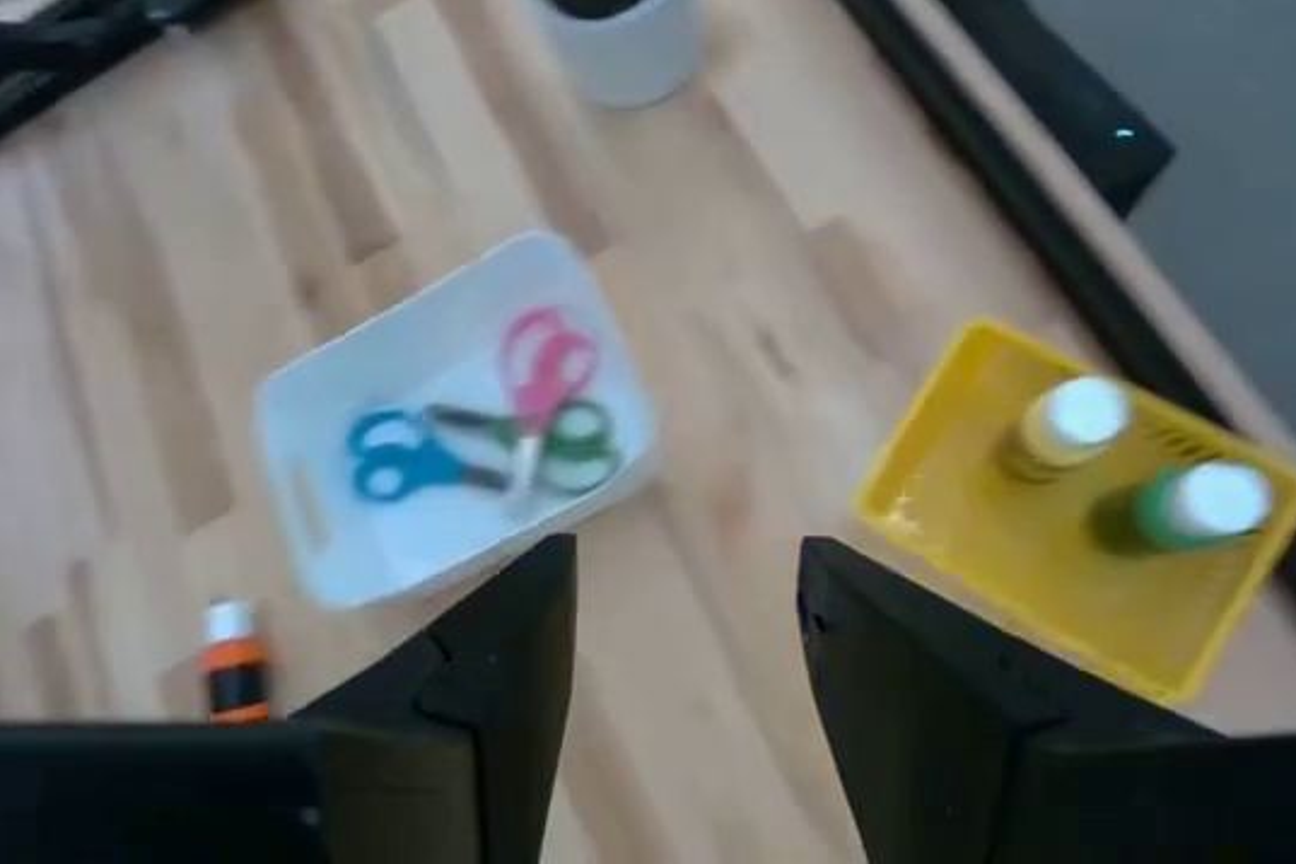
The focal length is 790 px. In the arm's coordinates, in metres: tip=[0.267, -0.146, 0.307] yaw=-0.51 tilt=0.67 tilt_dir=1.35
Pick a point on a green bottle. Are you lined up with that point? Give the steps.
Green bottle: at (1195, 508)
Going straight down, the gripper lands at: (768, 635)
Gap right in the picture ~ 0.163 m
Gap up in the picture ~ 0.042 m
Picture right, in the arm's axes = (cos(yaw), sin(yaw)) = (cos(-0.51), sin(-0.51)) = (0.873, -0.488)
Picture up, in the arm's axes = (-sin(yaw), cos(yaw)) = (0.488, 0.873)
Move = gap right * picture right + gap up * picture up = 0.163 * (0.873, -0.488) + 0.042 * (0.488, 0.873) = (0.163, -0.043) m
Goal = tip + move = (0.267, -0.146) + (0.163, -0.043) = (0.430, -0.189) m
Distance to move = sqrt(0.163**2 + (-0.043)**2) = 0.169 m
Lined up (within 0.02 m)? 0.169 >= 0.02, so no
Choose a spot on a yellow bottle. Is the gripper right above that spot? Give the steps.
Yellow bottle: at (1072, 425)
Going straight down, the gripper lands at: (768, 635)
Gap right in the picture ~ 0.124 m
Gap up in the picture ~ 0.077 m
Picture right, in the arm's axes = (cos(yaw), sin(yaw)) = (cos(-0.51), sin(-0.51)) = (0.873, -0.488)
Picture up, in the arm's axes = (-sin(yaw), cos(yaw)) = (0.488, 0.873)
Move = gap right * picture right + gap up * picture up = 0.124 * (0.873, -0.488) + 0.077 * (0.488, 0.873) = (0.146, 0.007) m
Goal = tip + move = (0.267, -0.146) + (0.146, 0.007) = (0.413, -0.139) m
Distance to move = sqrt(0.146**2 + 0.007**2) = 0.146 m
Lined up (within 0.02 m)? 0.146 >= 0.02, so no
